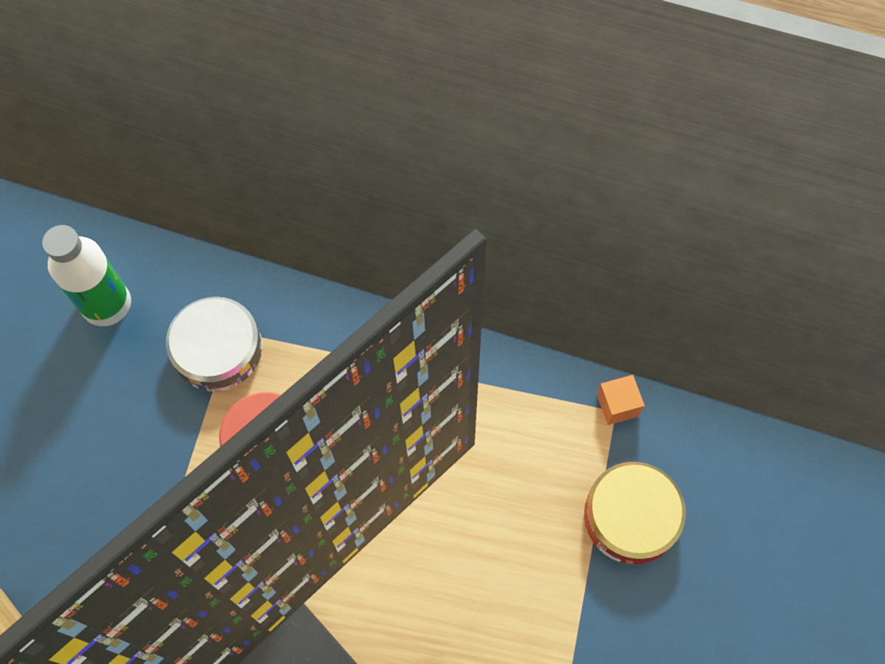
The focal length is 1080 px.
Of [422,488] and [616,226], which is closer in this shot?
[422,488]

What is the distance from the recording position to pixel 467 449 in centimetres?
86.3

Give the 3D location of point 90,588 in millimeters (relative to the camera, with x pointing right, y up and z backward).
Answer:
(-158, -115, -484)

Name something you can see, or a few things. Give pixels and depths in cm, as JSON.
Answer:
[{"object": "can", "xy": [214, 344], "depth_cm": 99.4}]

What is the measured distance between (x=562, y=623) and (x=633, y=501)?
0.400 ft

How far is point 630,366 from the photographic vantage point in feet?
5.36

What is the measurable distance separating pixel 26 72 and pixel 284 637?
89.1 centimetres

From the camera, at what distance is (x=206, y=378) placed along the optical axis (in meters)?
0.98

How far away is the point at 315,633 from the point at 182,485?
0.46 metres

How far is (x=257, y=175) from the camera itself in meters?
1.47

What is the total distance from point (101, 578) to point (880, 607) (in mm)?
705

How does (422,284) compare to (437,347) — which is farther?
(437,347)

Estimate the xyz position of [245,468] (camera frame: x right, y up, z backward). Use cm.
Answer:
(-9.5, -6.6, -52.0)

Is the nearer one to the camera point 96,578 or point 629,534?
point 96,578

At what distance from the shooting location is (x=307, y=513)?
65.5cm

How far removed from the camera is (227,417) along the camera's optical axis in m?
0.88

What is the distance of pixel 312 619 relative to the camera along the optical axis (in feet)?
3.03

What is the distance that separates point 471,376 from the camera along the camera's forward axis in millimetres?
711
